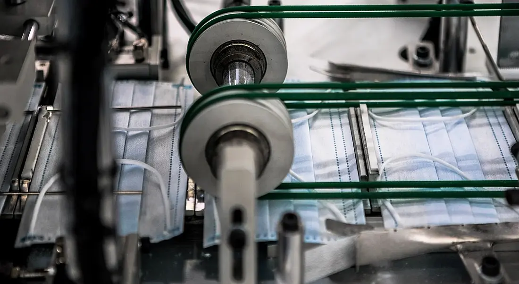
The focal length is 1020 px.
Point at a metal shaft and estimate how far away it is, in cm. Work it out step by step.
Pixel: (238, 73)
Edge pixels: (223, 76), (254, 71)
Apparent span = sqrt((254 - 223)^2 + (76 - 71)^2) = 31 px
True span: about 2.4 cm
Distance from the camera = focal length * true span / apparent span = 1020 * 2.4 / 31 = 79.0 cm
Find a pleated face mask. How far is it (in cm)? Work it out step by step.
Pixel: (134, 171)
Edge pixels: (16, 245), (192, 100)
Apparent span = sqrt((192 - 16)^2 + (245 - 100)^2) = 228 px
True span: about 18.0 cm
Distance from the camera = focal length * true span / apparent span = 1020 * 18.0 / 228 = 80.5 cm
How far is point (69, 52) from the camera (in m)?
0.565
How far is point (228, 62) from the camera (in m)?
0.809
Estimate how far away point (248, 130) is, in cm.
69.2
